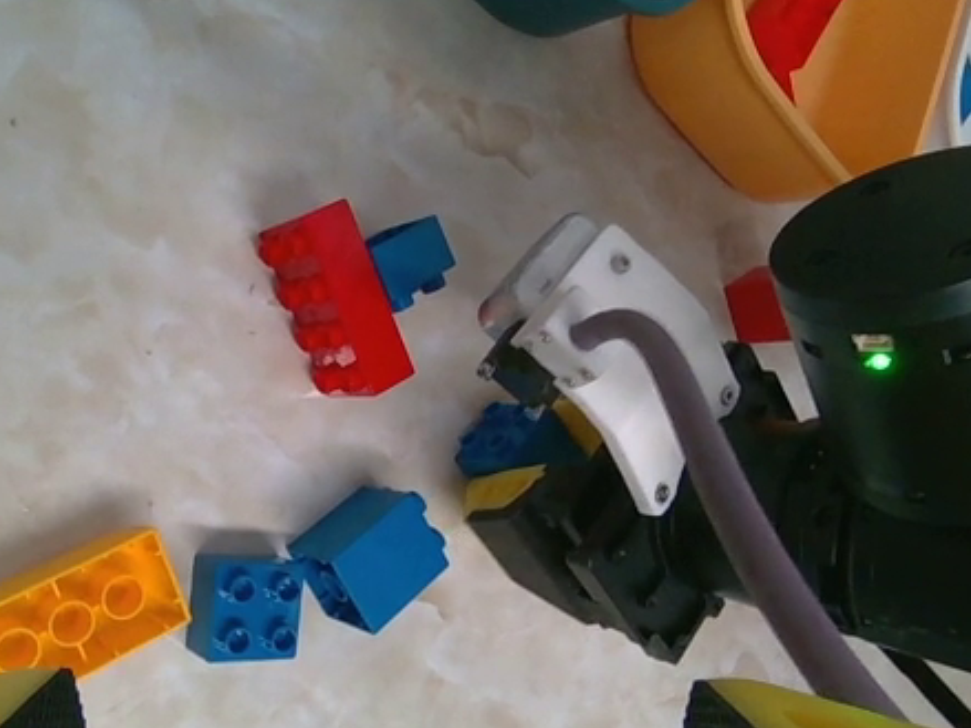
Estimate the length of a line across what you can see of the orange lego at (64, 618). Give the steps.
Actual span ≈ 3.4 cm
Edges: (40, 566), (89, 673)
Apparent span = √((89 − 40)² + (673 − 566)²) = 118 px
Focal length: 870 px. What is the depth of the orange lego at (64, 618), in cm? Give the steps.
Distance = focal length × actual span / apparent span = 870 × 3.4 / 118 = 25.1 cm
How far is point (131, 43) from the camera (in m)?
0.277
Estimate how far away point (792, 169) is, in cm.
39.7
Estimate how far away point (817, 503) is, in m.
0.224
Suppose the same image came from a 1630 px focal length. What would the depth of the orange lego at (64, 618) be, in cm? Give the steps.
Distance = focal length × actual span / apparent span = 1630 × 3.4 / 118 = 47.0 cm
